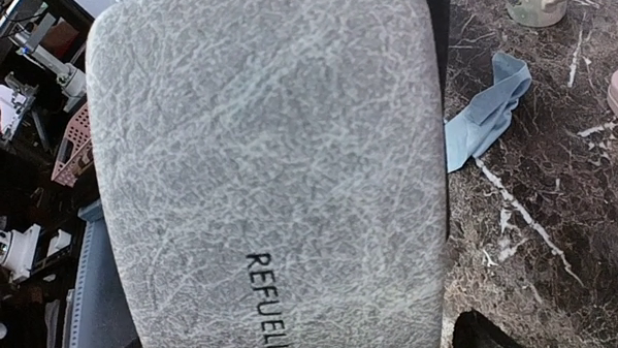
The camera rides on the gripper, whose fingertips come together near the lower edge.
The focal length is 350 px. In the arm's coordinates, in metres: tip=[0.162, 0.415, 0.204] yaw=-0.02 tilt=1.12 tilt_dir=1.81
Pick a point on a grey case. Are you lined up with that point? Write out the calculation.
Grey case: at (266, 108)
Spot straight below the gripper: (321, 335)
Offset right in the image ≈ 0.022 m (measured parallel to the ground, though from here the point appears left of the landing spot)
Offset up in the image ≈ 0.027 m
Image right, in the arm's axes = (cos(yaw), sin(yaw)) = (cos(-0.02), sin(-0.02)) = (1.000, -0.020)
Image up, in the arm's axes = (-sin(yaw), cos(yaw)) = (0.020, 1.000)
Move = offset right · image right + offset up · image up = 0.022 · (1.000, -0.020) + 0.027 · (0.020, 1.000) = (0.023, 0.027) m
Target = tip + move = (0.162, 0.415) + (0.023, 0.027) = (0.185, 0.442) m
Length of the move = √(0.023² + 0.027²) = 0.035 m
Lined up (within 0.02 m)? 0.035 ≥ 0.02, so no
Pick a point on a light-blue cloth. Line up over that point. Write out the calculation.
Light-blue cloth: at (470, 133)
Spot straight below the gripper: (321, 335)
Offset right in the image ≈ 0.058 m
Offset up in the image ≈ 0.177 m
Image right, in the arm's axes = (cos(yaw), sin(yaw)) = (cos(-0.02), sin(-0.02)) = (1.000, -0.020)
Image up, in the arm's axes = (-sin(yaw), cos(yaw)) = (0.020, 1.000)
Move = offset right · image right + offset up · image up = 0.058 · (1.000, -0.020) + 0.177 · (0.020, 1.000) = (0.062, 0.176) m
Target = tip + move = (0.162, 0.415) + (0.062, 0.176) = (0.224, 0.591) m
Length of the move = √(0.062² + 0.176²) = 0.187 m
Already lined up (within 0.02 m)? 0.187 ≥ 0.02, so no
